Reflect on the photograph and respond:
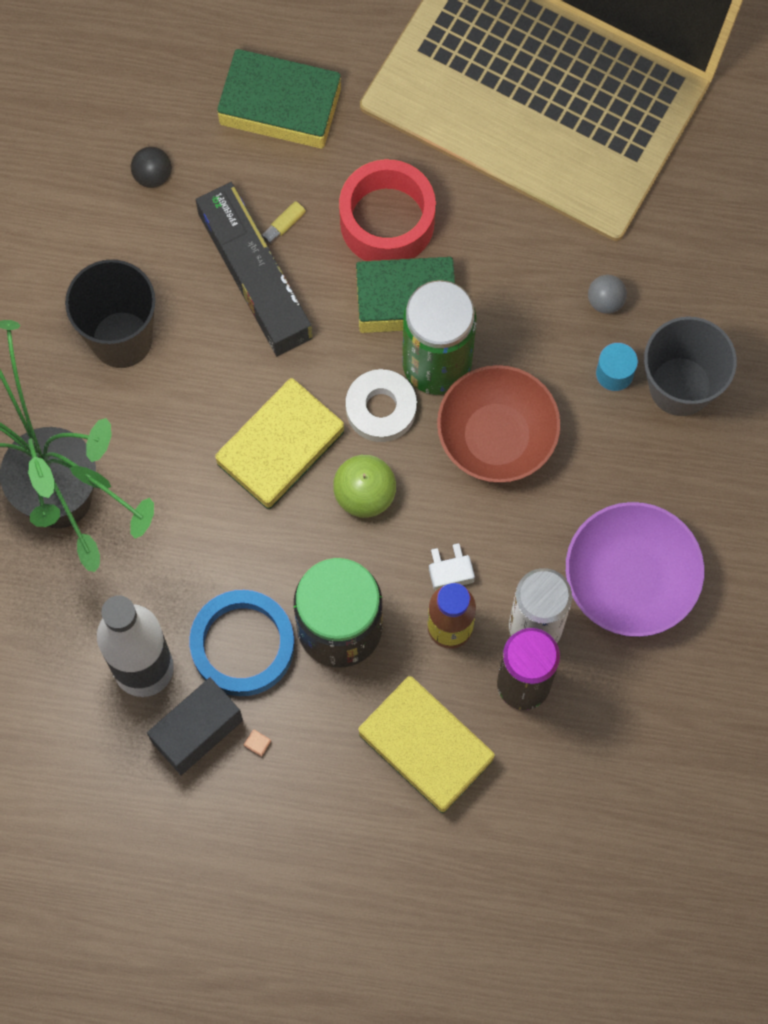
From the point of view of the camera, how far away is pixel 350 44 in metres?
2.525

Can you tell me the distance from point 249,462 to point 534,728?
15.26 inches

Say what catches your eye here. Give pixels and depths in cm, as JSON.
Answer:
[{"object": "bowl", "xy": [498, 423], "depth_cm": 240.3}, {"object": "jar", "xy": [338, 612], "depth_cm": 222.8}]

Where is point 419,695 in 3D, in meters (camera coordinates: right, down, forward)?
(0.034, 0.178, 2.298)

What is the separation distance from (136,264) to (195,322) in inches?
3.53

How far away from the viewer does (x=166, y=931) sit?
2265 millimetres

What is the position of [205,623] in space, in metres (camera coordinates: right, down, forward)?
(-0.175, 0.110, 2.324)

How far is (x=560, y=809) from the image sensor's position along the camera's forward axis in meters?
2.298

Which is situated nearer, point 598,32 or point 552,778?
point 552,778

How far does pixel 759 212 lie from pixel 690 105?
0.136m

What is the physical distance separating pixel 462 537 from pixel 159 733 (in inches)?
14.37

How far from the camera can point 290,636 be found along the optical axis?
2321mm

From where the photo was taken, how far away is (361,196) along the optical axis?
2470 millimetres

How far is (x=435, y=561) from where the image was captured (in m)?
2.354

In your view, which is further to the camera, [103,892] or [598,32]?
[598,32]

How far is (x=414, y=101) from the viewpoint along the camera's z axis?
249.3 cm

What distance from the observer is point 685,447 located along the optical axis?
2.400m
